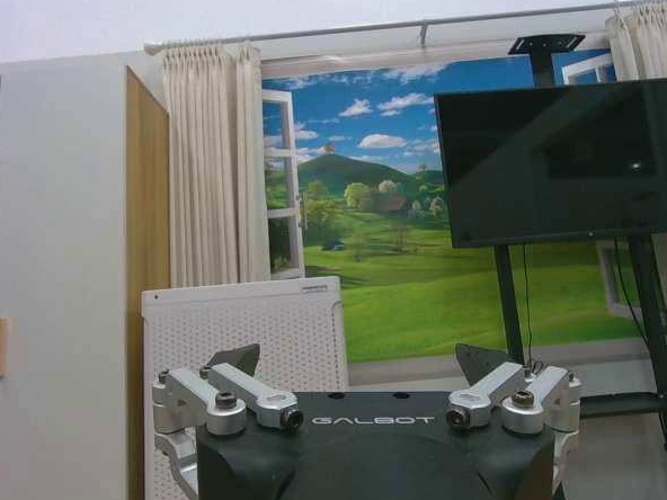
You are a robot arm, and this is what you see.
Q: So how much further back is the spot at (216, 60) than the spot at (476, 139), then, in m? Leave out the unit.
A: 0.25
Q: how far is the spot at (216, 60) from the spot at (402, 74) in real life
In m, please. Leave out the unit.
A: 0.77
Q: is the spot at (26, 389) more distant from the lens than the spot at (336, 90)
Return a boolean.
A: False
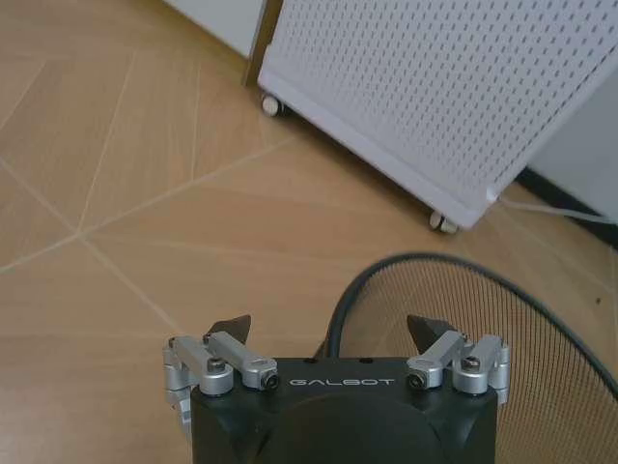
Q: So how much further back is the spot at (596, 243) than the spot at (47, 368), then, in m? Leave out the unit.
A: 0.68
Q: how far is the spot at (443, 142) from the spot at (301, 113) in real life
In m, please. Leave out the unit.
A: 0.31
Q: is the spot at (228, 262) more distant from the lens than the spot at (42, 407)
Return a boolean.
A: True
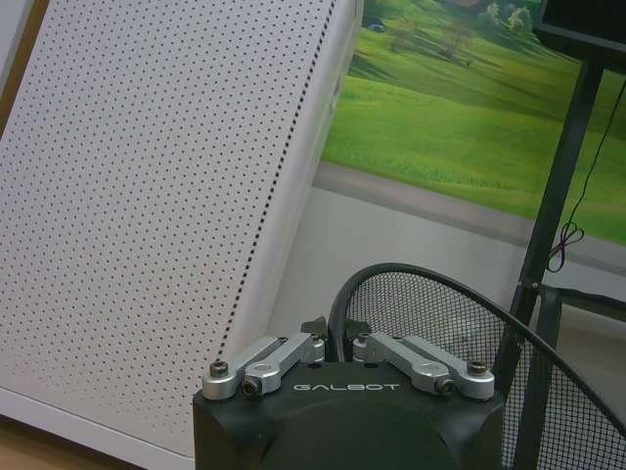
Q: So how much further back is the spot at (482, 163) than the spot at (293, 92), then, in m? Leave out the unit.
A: 0.48
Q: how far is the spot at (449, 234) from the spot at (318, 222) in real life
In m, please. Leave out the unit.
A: 0.39
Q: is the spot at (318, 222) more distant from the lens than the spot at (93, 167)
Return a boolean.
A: True
